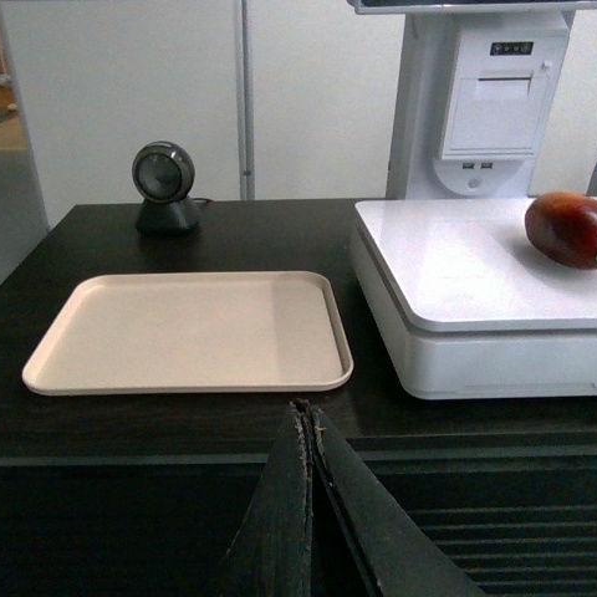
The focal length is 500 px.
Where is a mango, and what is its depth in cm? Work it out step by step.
Location: (576, 229)
Endpoints: (569, 267), (585, 195)
Size in the image = sqrt((585 - 569)**2 + (267 - 195)**2) = 74 px
Real size ~ 6.5 cm
Depth = focal length * real size / size in the image = 500 * 6.5 / 74 = 43.9 cm
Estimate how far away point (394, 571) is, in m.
0.062
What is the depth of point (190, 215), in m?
0.767
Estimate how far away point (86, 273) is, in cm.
65.7
